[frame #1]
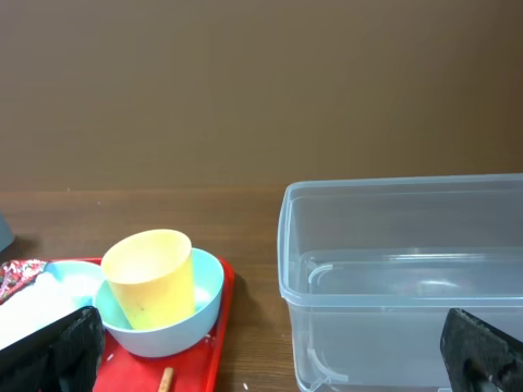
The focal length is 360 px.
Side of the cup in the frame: left.
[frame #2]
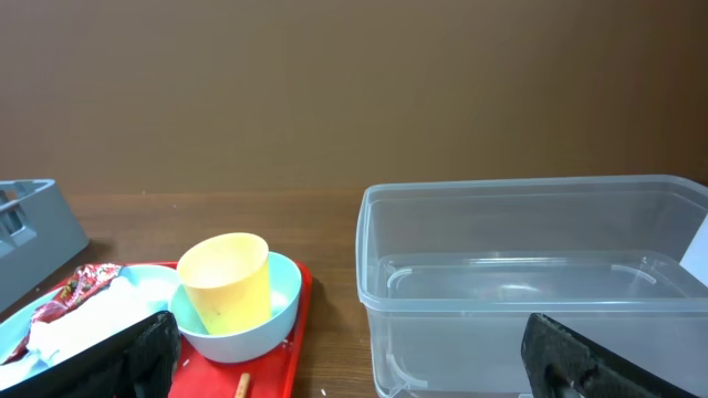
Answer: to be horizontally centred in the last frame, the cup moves right.
